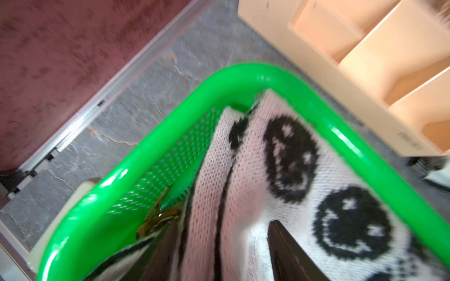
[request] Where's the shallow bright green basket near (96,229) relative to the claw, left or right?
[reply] left
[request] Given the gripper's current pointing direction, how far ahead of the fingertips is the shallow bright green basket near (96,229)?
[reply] 2.5 cm
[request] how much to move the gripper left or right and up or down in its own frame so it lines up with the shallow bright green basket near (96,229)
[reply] 10.9 cm to the left / 3.8 cm down
